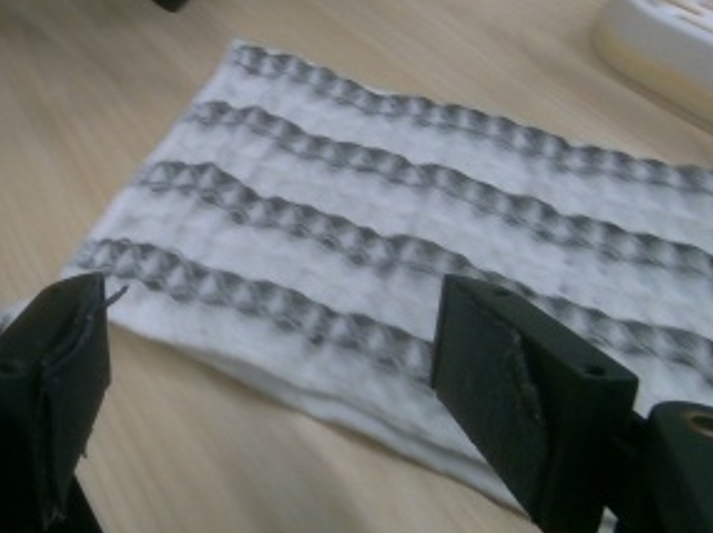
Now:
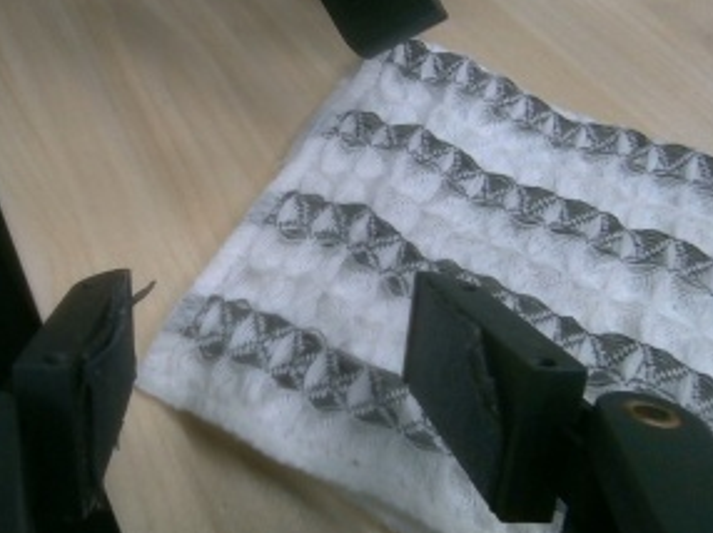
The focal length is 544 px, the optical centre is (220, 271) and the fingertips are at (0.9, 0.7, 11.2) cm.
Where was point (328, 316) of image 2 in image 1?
[185, 241]
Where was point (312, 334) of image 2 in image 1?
[174, 254]
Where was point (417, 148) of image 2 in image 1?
[254, 121]
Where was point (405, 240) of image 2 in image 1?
[244, 185]
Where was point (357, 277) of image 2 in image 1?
[206, 213]
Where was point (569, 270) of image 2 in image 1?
[368, 196]
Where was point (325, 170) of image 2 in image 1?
[186, 144]
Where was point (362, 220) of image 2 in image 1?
[208, 173]
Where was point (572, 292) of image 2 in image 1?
[370, 211]
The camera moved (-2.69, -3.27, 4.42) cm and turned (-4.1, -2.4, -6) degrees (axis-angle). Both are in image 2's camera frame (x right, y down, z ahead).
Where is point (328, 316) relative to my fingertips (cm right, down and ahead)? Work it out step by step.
Match in image 1: (185, 241)
Lens distortion: small
With the camera's turn undone = (185, 241) rotated by (4.1, 2.4, 6) degrees = (213, 200)
Disparity in y = 200 - 316 = -116 px
Pixels from centre = 200 - 271 = -71 px
Depth = (focal length * move down - pixels from centre * move ahead) / disparity = (544 * (-3.27) - (-71) * 4.42) / (-116) = (-1778.88 - (-313.82)) / (-116) = -1465.06 / (-116) = 12.6 cm
Right of the camera = (x - centre x) * depth / focal length = (328 - 220) * 12.6 / 544 = 2.5 cm
Down from the camera = (y - centre y) * depth / focal length = (316 - 271) * 12.6 / 544 = 1.0 cm
Offset = (right, down, depth) - fingertips = (2.5, 1.0, 12.6) - (0.9, 0.7, 11.2) = (1.6, 0.3, 1.4) cm
Between the fingers? maybe
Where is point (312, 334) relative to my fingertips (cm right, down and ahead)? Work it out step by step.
Match in image 1: (174, 254)
Lens distortion: small
With the camera's turn undone = (174, 254) rotated by (4.1, 2.4, 6) degrees = (201, 211)
Disparity in y = 211 - 334 = -123 px
Pixels from centre = 211 - 271 = -60 px
Depth = (focal length * move down - pixels from centre * move ahead) / disparity = (544 * (-3.27) - (-60) * 4.42) / (-123) = (-1778.88 - (-265.2)) / (-123) = -1513.68 / (-123) = 12.3 cm
Right of the camera = (x - centre x) * depth / focal length = (312 - 220) * 12.3 / 544 = 2.1 cm
Down from the camera = (y - centre y) * depth / focal length = (334 - 271) * 12.3 / 544 = 1.4 cm
Offset = (right, down, depth) - fingertips = (2.1, 1.4, 12.3) - (0.9, 0.7, 11.2) = (1.2, 0.7, 1.1) cm
Between the fingers? maybe
